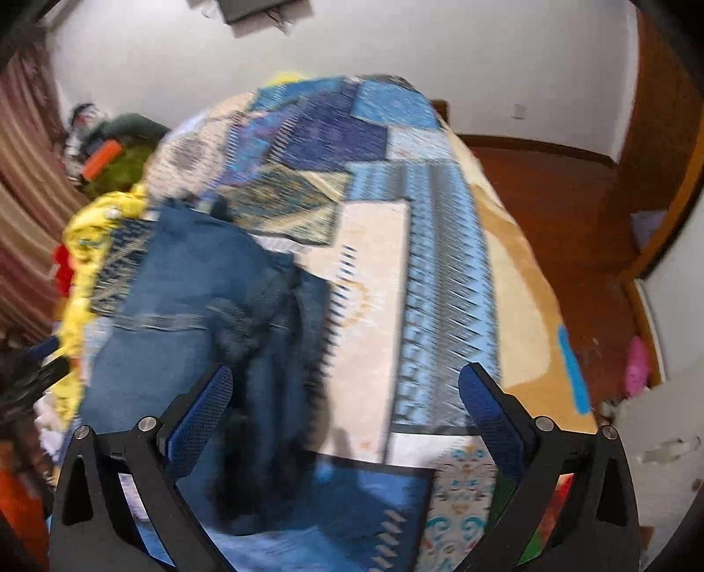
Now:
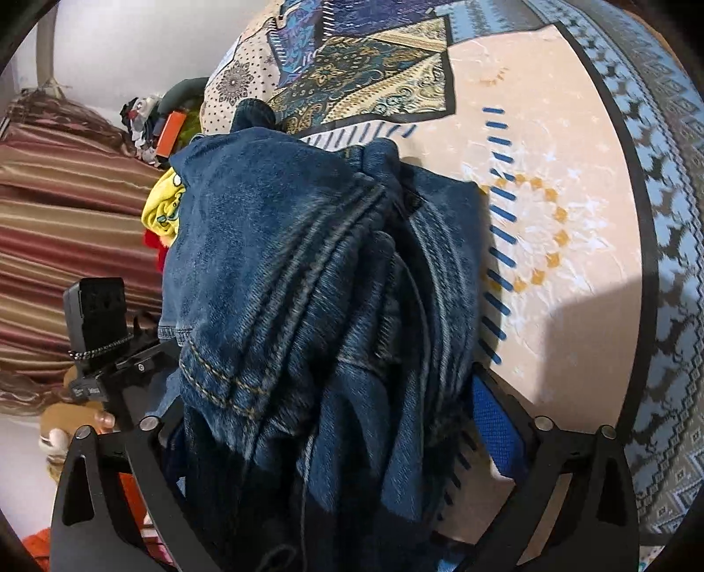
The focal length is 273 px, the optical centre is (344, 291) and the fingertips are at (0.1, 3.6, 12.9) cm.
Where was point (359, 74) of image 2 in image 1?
[284, 203]
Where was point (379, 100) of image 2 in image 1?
[291, 227]
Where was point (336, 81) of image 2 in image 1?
[269, 202]
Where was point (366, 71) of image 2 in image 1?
[289, 202]
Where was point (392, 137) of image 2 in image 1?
[293, 252]
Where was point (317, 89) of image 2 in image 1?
[256, 203]
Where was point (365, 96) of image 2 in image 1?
[284, 221]
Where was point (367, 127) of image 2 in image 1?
[281, 242]
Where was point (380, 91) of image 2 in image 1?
[293, 220]
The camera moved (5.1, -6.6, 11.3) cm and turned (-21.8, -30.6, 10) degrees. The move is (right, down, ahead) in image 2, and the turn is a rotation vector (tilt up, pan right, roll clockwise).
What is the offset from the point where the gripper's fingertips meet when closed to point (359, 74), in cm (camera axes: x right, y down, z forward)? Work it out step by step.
Same point in image 1: (284, 203)
Lens distortion: too large to triangulate
Depth by eye: about 17.4 cm
Right of the camera: about 1.3 cm
Down from the camera: about -18.1 cm
Offset = (right, down, depth) - fingertips = (1.3, -18.1, 17.4) - (0.1, 3.6, 12.9) = (1.2, -21.7, 4.5) cm
Between the fingers? no
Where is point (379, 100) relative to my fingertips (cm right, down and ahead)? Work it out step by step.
Same point in image 1: (291, 227)
Lens distortion: too large to triangulate
Depth by eye: about 15.5 cm
Right of the camera: about 2.4 cm
Down from the camera: about -13.3 cm
Offset = (right, down, depth) - fingertips = (2.4, -13.3, 15.5) - (0.1, 3.6, 12.9) = (2.3, -16.9, 2.6) cm
Between the fingers? no
